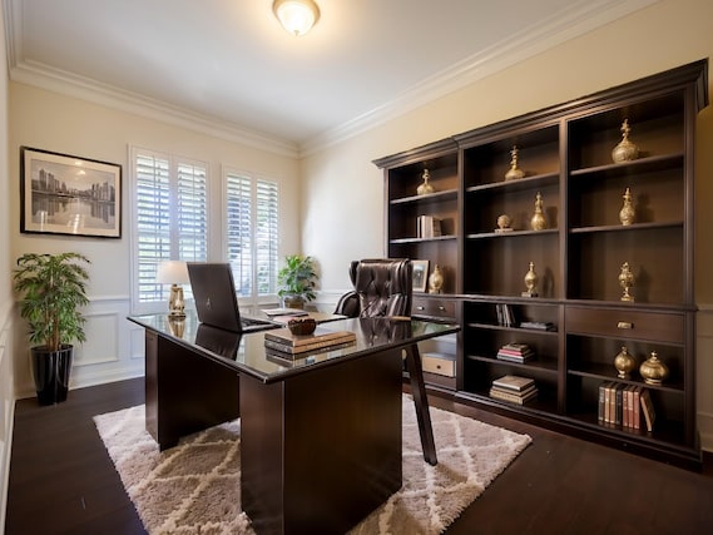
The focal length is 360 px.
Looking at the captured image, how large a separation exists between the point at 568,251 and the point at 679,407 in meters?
1.16

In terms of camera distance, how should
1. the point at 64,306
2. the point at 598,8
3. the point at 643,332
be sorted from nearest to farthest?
the point at 643,332
the point at 598,8
the point at 64,306

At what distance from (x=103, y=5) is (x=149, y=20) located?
266 millimetres

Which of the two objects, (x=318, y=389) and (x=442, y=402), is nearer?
(x=318, y=389)

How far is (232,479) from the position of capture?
185 cm

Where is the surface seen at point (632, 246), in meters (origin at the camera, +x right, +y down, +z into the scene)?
(1.85, -0.14, 2.37)

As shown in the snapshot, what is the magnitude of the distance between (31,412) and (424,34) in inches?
161

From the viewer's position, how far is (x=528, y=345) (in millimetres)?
2846

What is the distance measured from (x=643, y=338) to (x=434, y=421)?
1390 millimetres

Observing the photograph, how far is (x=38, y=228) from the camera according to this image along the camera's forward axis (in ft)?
10.5

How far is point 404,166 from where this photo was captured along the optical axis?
11.5 ft

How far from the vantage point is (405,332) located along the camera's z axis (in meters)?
1.71

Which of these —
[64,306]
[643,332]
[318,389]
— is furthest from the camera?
[64,306]

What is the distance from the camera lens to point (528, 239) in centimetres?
287

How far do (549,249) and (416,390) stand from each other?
1.61m

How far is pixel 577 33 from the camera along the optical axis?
2.59m

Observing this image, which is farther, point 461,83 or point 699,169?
point 461,83

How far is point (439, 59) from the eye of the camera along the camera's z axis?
3.09 metres

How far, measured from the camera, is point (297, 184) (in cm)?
515

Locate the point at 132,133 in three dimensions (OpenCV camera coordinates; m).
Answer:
(-2.28, -1.36, 3.74)

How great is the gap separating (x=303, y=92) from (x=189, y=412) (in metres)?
3.04

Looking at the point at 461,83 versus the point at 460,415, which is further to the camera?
the point at 461,83

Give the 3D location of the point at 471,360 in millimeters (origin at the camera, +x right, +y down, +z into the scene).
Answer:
(966, 775, 2992)
